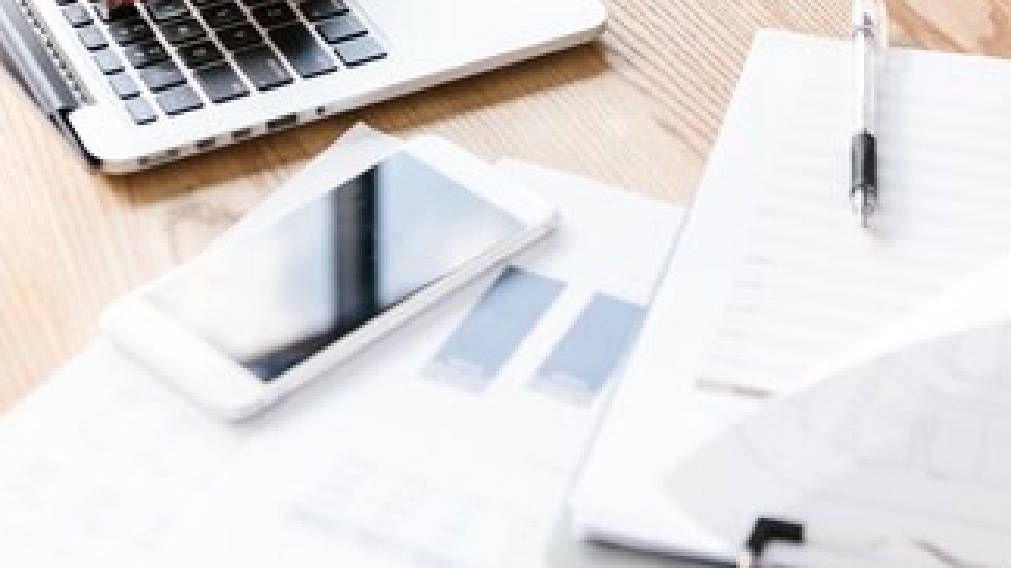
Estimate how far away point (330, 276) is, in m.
0.719
